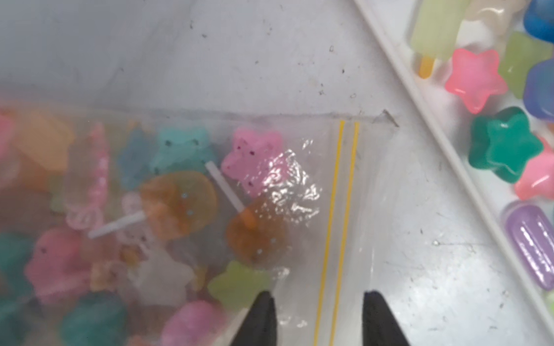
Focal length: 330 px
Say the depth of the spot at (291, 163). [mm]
127 mm
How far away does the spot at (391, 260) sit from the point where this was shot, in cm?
12.9 cm
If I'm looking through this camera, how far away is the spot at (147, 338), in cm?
13.3 cm
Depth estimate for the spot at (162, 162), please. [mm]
124 mm
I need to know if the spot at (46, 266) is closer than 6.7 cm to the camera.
no
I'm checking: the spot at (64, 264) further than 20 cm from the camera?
no
